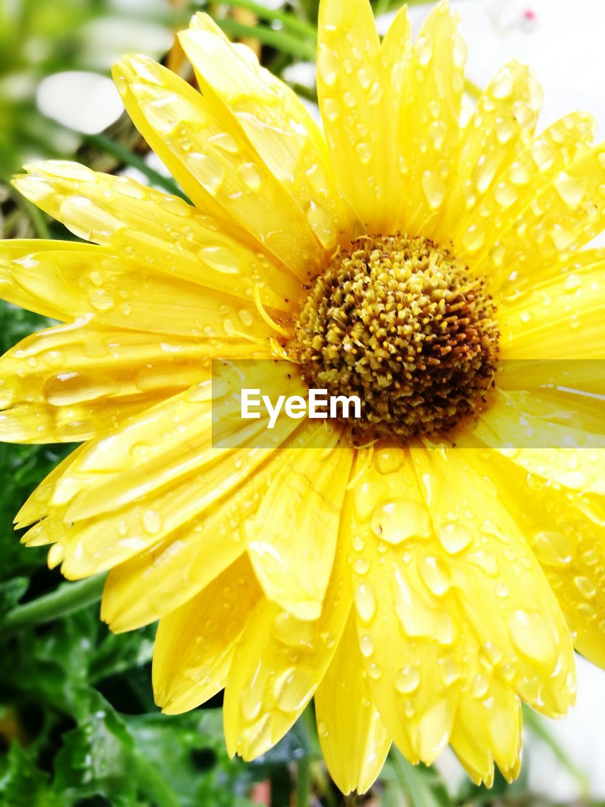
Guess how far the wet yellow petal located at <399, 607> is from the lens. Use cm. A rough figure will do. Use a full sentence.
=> Measured from the camera, the wet yellow petal located at <399, 607> is 9 cm away.
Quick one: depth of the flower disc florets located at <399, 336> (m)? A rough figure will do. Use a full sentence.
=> The flower disc florets located at <399, 336> has a depth from the camera of 0.11 m.
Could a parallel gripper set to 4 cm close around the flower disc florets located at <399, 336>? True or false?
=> True.
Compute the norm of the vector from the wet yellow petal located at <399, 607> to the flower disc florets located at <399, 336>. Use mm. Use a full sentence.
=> Measured in 3D, the distance from the wet yellow petal located at <399, 607> to the flower disc florets located at <399, 336> is 29 mm.
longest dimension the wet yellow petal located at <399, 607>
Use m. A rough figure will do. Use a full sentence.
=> End to end, the wet yellow petal located at <399, 607> spans about 0.03 m.
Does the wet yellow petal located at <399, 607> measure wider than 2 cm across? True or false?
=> False.
